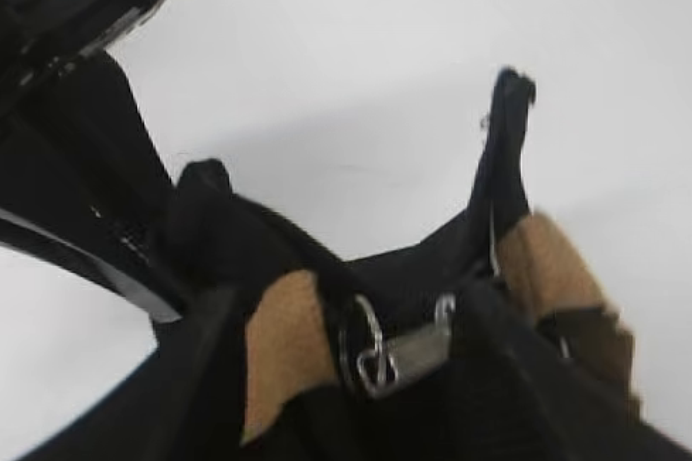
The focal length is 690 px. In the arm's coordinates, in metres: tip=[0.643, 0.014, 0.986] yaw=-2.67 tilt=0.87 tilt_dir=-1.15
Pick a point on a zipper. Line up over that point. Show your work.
Zipper: pixel (395, 351)
Spot straight below the gripper: (339, 374)
Gap right in the image ≈ 0.013 m
Gap up in the image ≈ 0.005 m
Image right, in the arm's axes = (cos(yaw), sin(yaw)) = (cos(-2.67), sin(-2.67)) = (-0.891, -0.454)
Image up, in the arm's axes = (-sin(yaw), cos(yaw)) = (0.454, -0.891)
Move = gap right × image right + gap up × image up = 0.013 × (-0.891, -0.454) + 0.005 × (0.454, -0.891) = (-0.009, -0.010) m
Target = tip + move = (0.643, 0.014) + (-0.009, -0.010) = (0.634, 0.004) m
Length of the move = √((-0.009)² + (-0.010)²) = 0.013 m
Already lined up (within 0.02 m)? 0.013 < 0.02, so yes
